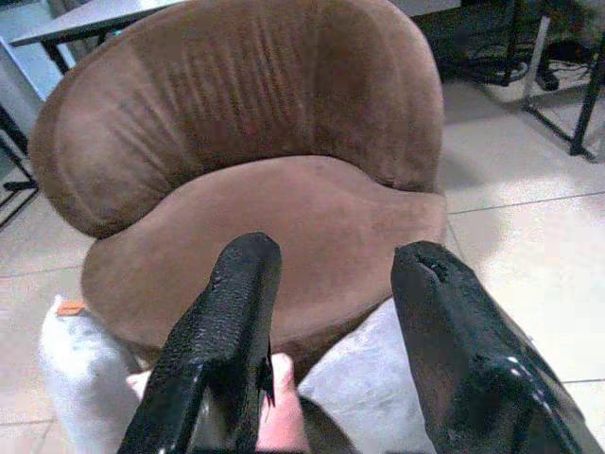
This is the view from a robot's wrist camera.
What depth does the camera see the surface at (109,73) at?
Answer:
84.8 cm
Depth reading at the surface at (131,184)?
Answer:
87.4 cm
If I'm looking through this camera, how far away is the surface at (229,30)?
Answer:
86.8 cm
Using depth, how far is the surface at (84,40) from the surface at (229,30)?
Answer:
56.1 cm
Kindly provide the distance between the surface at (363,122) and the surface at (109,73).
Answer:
57.2 cm
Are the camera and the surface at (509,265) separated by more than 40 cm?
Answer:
yes
